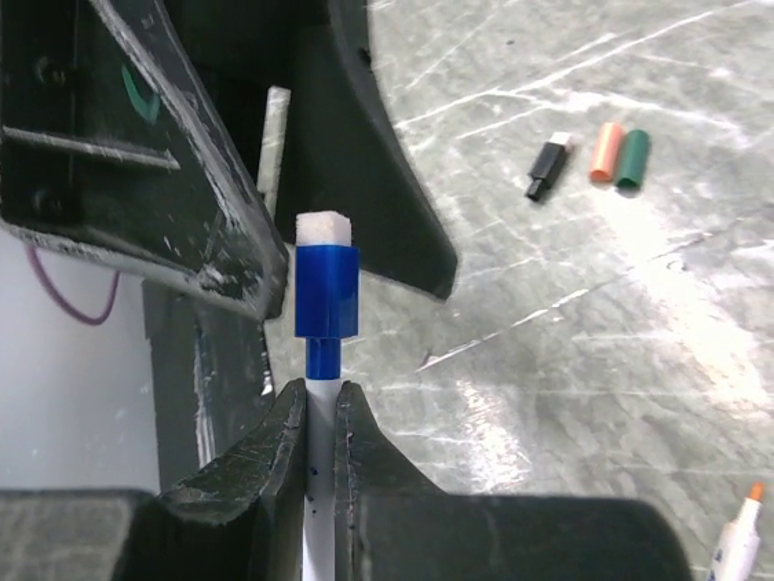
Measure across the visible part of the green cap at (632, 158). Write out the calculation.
True size ≈ 3.2 cm
Endpoints: (626, 188), (638, 130)
Size in pixels = sqrt((638 - 626)^2 + (188 - 130)^2) = 59 px
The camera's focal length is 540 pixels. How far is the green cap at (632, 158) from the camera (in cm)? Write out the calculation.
Distance = focal length * true size / size in pixels = 540 * 3.2 / 59 = 29.3 cm
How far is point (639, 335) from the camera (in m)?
0.268
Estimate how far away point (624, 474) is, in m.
0.253
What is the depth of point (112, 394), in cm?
48.7
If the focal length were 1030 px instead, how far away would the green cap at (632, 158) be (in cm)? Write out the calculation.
Distance = focal length * true size / size in pixels = 1030 * 3.2 / 59 = 55.9 cm
